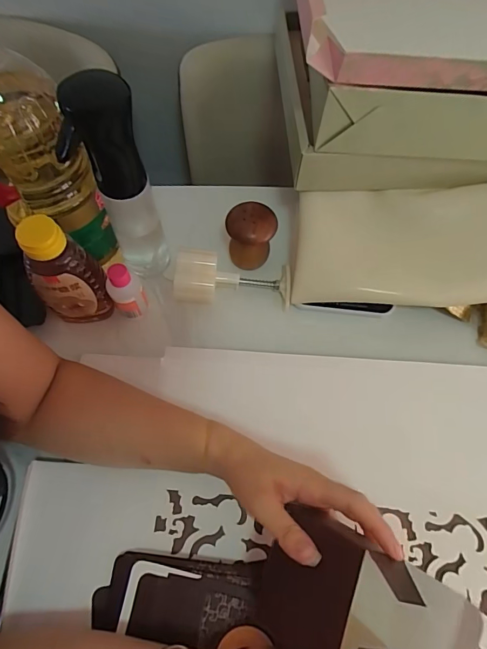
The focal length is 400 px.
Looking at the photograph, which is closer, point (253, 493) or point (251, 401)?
point (253, 493)

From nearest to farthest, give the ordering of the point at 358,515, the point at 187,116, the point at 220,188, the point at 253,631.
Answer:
the point at 358,515
the point at 253,631
the point at 220,188
the point at 187,116

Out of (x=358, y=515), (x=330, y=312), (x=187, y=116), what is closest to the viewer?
(x=358, y=515)

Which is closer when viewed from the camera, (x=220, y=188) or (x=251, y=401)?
(x=251, y=401)

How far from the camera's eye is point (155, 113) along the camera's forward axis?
718mm

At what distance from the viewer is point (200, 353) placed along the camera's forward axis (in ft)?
1.496

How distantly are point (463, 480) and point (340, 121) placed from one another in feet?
1.274

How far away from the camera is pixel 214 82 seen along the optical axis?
0.676m

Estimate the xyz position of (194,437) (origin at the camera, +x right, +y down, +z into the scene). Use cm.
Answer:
(-4.5, 10.4, 37.2)

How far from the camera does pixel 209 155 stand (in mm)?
790

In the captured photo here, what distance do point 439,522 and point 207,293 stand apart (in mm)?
346

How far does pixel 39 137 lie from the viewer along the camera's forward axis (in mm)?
362

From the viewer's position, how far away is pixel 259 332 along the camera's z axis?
528mm

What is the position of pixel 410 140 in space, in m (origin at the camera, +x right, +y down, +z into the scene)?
(0.178, -0.197, 0.428)

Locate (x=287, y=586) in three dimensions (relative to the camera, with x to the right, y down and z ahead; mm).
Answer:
(32, 190, 290)

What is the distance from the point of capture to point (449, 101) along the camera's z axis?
397 mm

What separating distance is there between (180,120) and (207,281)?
0.419 metres

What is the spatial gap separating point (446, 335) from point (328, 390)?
0.617 feet

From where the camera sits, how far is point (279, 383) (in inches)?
17.55

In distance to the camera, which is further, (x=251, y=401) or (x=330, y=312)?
(x=330, y=312)

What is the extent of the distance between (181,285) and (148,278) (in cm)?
7.7

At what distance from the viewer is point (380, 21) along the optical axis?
1.985 feet

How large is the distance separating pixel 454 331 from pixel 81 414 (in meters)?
0.445
